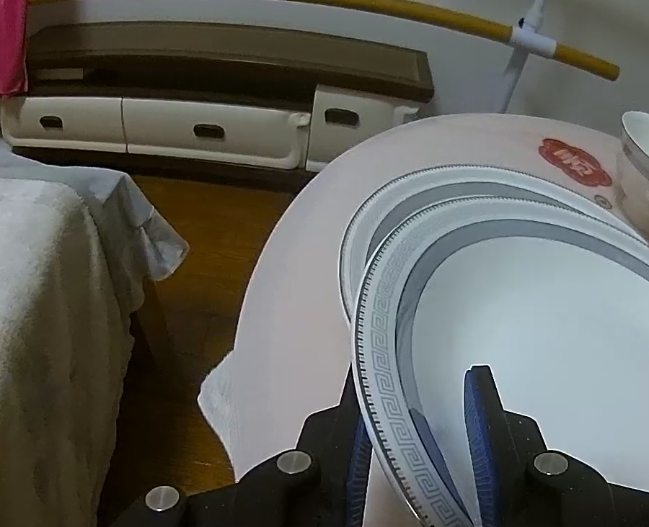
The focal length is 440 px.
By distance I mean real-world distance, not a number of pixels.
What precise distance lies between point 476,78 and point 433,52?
0.169 m

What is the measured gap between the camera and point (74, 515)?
1.596 feet

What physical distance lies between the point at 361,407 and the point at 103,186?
0.659m

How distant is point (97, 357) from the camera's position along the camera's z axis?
629 mm

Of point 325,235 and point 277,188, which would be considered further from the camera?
point 277,188

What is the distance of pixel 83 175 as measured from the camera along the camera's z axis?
62.4 cm

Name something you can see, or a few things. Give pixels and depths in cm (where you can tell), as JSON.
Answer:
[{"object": "grey patterned band", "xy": [399, 336]}, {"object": "low cabinet", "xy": [216, 85], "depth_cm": 120.6}]

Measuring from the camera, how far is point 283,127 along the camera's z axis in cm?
121.1

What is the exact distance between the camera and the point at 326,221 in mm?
256

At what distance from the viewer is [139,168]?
1361mm

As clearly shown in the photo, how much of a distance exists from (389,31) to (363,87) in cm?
30.2

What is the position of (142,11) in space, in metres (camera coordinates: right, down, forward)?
(-0.657, -0.826, 1.280)

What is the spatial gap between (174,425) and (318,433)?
34.67 inches

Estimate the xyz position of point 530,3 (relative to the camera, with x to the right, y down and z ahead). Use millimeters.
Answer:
(590, -811, 1133)

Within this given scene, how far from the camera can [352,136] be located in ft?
3.981

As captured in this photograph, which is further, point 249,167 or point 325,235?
point 249,167

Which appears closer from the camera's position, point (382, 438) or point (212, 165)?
point (382, 438)

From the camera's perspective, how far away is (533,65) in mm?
1280
